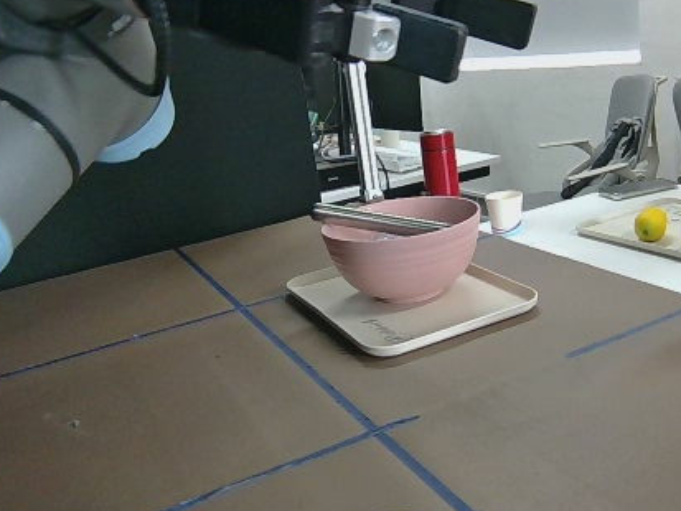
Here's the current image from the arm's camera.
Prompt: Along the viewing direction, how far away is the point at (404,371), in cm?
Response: roughly 74.7 cm

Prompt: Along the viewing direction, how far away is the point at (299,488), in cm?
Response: roughly 58.4 cm

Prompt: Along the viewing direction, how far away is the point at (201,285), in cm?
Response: roughly 112.2 cm

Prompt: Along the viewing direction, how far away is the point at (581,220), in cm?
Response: roughly 149.8 cm

